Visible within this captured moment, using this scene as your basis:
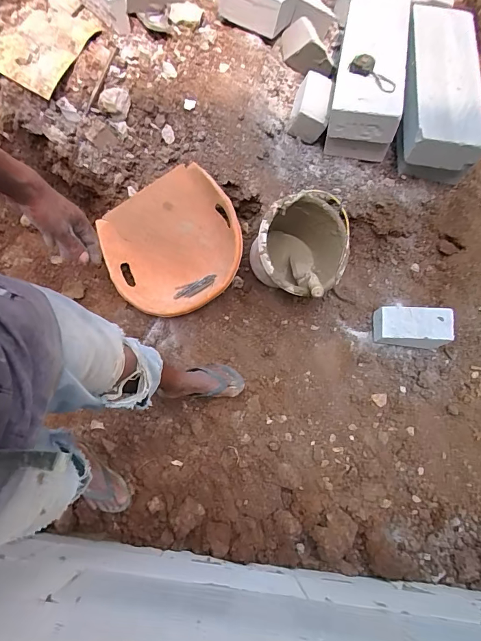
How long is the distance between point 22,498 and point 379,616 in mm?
697

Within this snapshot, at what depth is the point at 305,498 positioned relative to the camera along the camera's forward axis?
44.86 inches

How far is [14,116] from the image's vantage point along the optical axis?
1.212 meters

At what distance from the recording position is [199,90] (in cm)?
123.8

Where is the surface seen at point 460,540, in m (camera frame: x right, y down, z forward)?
(0.650, 0.652, 1.146)

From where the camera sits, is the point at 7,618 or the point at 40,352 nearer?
the point at 40,352

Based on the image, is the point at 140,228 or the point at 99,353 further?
the point at 140,228

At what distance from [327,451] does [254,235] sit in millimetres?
755

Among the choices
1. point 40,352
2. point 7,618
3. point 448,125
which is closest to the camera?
point 40,352

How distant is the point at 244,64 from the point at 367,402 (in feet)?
3.837

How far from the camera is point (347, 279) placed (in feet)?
4.418

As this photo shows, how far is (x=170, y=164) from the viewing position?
4.018 feet

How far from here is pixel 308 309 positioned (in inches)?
52.04

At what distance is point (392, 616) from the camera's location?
78.1cm

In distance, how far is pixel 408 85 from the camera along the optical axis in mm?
1161

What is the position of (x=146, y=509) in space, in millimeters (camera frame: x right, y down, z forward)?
(-275, 556, 1137)

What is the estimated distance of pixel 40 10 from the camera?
4.482ft

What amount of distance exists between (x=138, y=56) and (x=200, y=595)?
1503mm

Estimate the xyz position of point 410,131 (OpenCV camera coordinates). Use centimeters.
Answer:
(49.7, -55.3, 113.5)

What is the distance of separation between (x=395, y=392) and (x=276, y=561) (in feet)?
2.018

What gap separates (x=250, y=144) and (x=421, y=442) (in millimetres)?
1091

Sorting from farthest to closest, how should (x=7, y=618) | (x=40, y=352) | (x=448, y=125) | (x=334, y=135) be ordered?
(x=334, y=135)
(x=448, y=125)
(x=7, y=618)
(x=40, y=352)

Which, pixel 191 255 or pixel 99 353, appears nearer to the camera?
pixel 99 353
